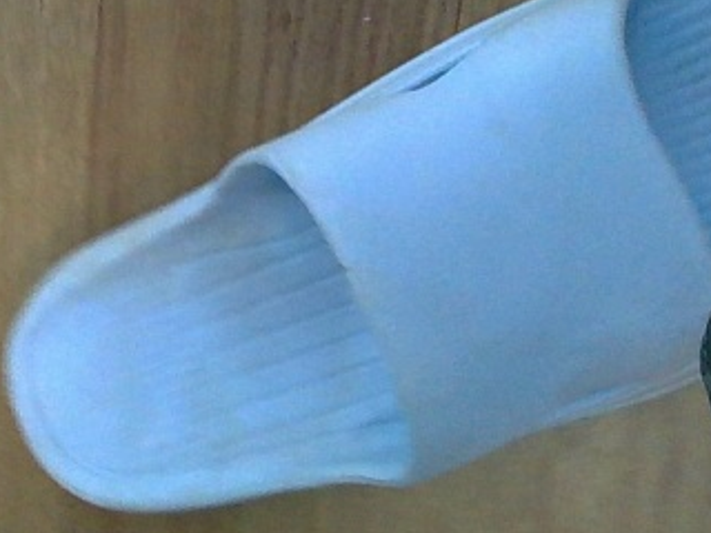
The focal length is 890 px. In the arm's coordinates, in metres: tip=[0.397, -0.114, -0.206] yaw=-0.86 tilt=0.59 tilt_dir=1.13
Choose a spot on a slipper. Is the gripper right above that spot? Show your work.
Slipper: pixel (489, 252)
Spot straight below the gripper: (395, 251)
Error right in the image ≈ 0.018 m
Error up in the image ≈ 0.000 m
Image right, in the arm's axes = (cos(yaw), sin(yaw)) = (cos(-0.86), sin(-0.86)) = (0.652, -0.758)
Image up, in the arm's axes = (-sin(yaw), cos(yaw)) = (0.758, 0.652)
Move = error right × image right + error up × image up = 0.018 × (0.652, -0.758) + 0.000 × (0.758, 0.652) = (0.012, -0.014) m
New position = tip + move = (0.397, -0.114) + (0.012, -0.014) = (0.409, -0.128) m
Length of the move = √(0.012² + (-0.014)²) = 0.018 m
Lined up (within 0.02 m)? 0.018 < 0.02, so yes
